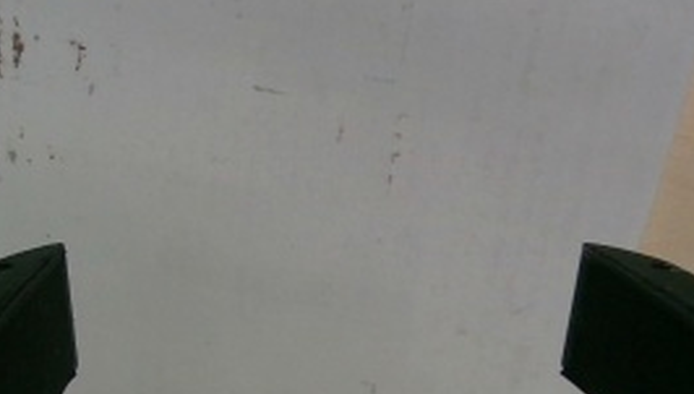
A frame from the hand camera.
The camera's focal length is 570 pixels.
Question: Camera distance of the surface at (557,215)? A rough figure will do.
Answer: 28 cm

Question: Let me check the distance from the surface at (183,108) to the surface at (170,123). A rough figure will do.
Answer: 1 cm

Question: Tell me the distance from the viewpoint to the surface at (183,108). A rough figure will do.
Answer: 27 cm

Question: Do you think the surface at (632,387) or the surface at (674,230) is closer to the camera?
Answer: the surface at (632,387)

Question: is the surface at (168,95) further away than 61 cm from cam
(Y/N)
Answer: N

